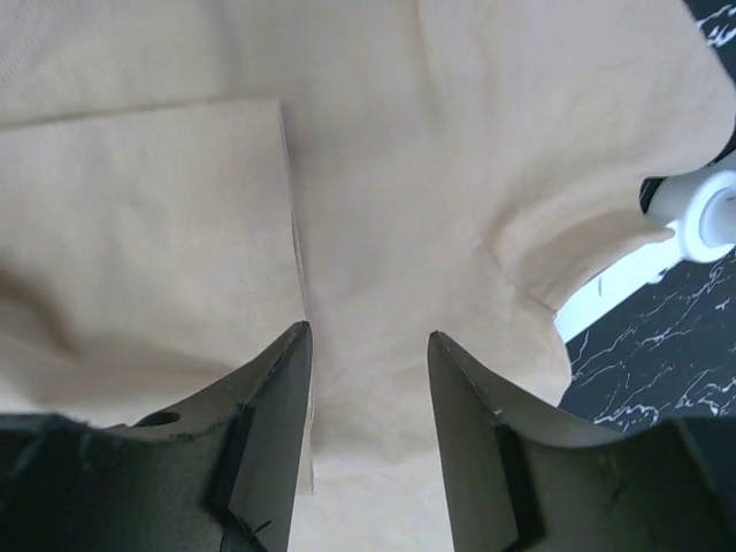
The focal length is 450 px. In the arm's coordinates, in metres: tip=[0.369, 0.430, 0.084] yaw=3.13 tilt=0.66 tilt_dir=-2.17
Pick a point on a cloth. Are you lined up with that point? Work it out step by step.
Cloth: at (474, 140)
Where the gripper would land, going straight down: (311, 279)
Offset right in the picture ~ 0.083 m
Offset up in the picture ~ 0.059 m
Picture right, in the arm's axes = (cos(yaw), sin(yaw)) = (cos(3.13), sin(3.13)) = (-1.000, 0.012)
Picture up, in the arm's axes = (-sin(yaw), cos(yaw)) = (-0.012, -1.000)
Move = offset right * picture right + offset up * picture up = 0.083 * (-1.000, 0.012) + 0.059 * (-0.012, -1.000) = (-0.084, -0.058) m
Target = tip + move = (0.369, 0.430) + (-0.084, -0.058) = (0.285, 0.372) m
Distance to move = sqrt((-0.084)**2 + (-0.058)**2) = 0.102 m
Lined up (within 0.02 m)? 0.102 >= 0.02, so no
